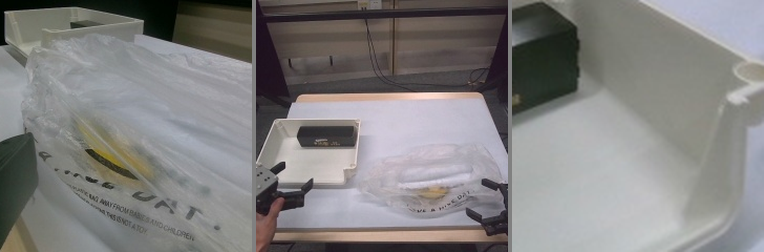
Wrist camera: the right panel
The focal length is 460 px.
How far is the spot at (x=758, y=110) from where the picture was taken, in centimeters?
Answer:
22.2 centimeters
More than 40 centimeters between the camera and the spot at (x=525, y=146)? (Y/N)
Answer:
N
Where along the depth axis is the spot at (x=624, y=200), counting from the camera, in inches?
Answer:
10.2 inches
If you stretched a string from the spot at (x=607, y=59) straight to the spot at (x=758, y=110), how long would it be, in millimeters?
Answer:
126 millimeters
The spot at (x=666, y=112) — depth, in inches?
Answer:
11.3 inches
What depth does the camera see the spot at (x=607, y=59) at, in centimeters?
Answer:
31.8 centimeters
